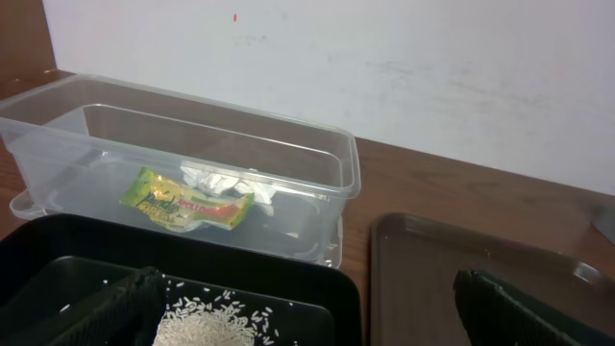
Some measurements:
Query: You're trying to reach the yellow-green snack wrapper. Move left or right?
Result: left
Query: Would the hand remain short of the yellow-green snack wrapper following a 38 cm forward move along its axis? Reply YES or NO.
Result: NO
